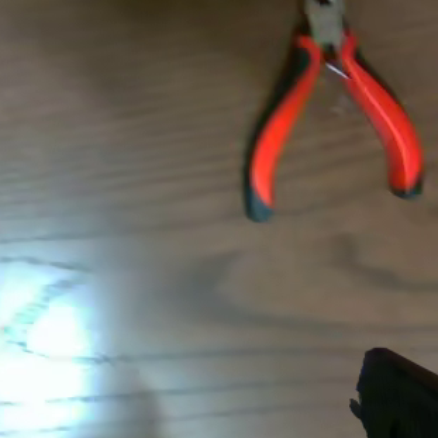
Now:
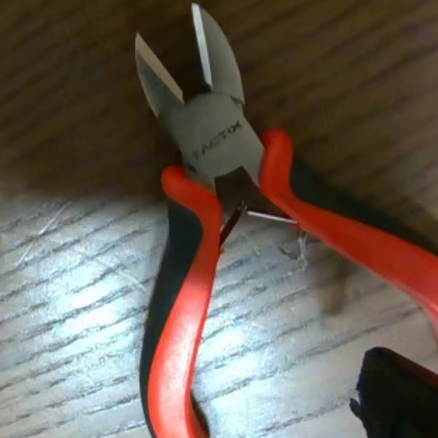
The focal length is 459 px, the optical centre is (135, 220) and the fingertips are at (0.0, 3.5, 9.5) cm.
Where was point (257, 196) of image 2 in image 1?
[334, 60]
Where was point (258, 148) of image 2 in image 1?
[342, 36]
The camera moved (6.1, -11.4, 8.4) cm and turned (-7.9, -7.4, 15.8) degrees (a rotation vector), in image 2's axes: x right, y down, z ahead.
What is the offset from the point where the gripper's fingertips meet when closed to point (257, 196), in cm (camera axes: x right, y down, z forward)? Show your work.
In image 1: (334, 60)
Lens distortion: small
Corrected for the turn = (334, 60) rotated by (7.9, 7.4, -15.8) degrees = (357, -93)
Disparity in y = -93 - 196 = -289 px
Pixels from centre = -93 - 220 = -313 px
Depth = (focal length × move down - pixels from centre × move ahead) / disparity = (459 × (-11.4) - (-313) × 8.4) / (-289) = (-5232.6 - (-2629.2)) / (-289) = -2603.4 / (-289) = 9.0 cm
Right of the camera = (x - centre x) × depth / focal length = (257 - 135) × 9.0 / 459 = 2.4 cm
Down from the camera = (y - centre y) × depth / focal length = (196 - 220) × 9.0 / 459 = -0.5 cm
From the fingertips = (right, down, depth) - fingertips = (2.4, -0.5, 9.0) - (0.0, 3.5, 9.5) = (2.4, -4.0, -0.5) cm
Between the fingers? no
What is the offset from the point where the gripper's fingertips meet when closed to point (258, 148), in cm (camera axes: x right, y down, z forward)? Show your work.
In image 1: (342, 36)
Lens distortion: small
Corrected for the turn = (342, 36) rotated by (7.9, 7.4, -15.8) degrees = (360, -125)
Disparity in y = -125 - 148 = -273 px
Pixels from centre = -125 - 220 = -345 px
Depth = (focal length × move down - pixels from centre × move ahead) / disparity = (459 × (-11.4) - (-345) × 8.4) / (-273) = (-5232.6 - (-2898)) / (-273) = -2334.6 / (-273) = 8.6 cm
Right of the camera = (x - centre x) × depth / focal length = (258 - 135) × 8.6 / 459 = 2.3 cm
Down from the camera = (y - centre y) × depth / focal length = (148 - 220) × 8.6 / 459 = -1.3 cm
From the fingertips = (right, down, depth) - fingertips = (2.3, -1.3, 8.6) - (0.0, 3.5, 9.5) = (2.3, -4.8, -0.9) cm
Between the fingers? no
